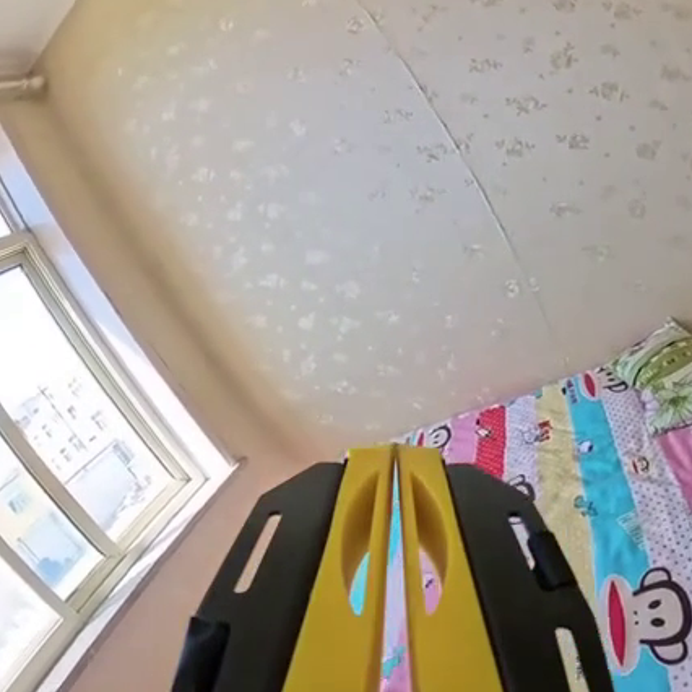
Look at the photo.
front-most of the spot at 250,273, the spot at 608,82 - The spot at 608,82
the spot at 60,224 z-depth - 2.01 metres
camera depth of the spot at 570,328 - 1.63 metres
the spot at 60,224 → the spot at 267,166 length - 1.06 metres
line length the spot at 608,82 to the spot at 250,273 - 1.64 metres
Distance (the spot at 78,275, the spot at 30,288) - 0.28 metres
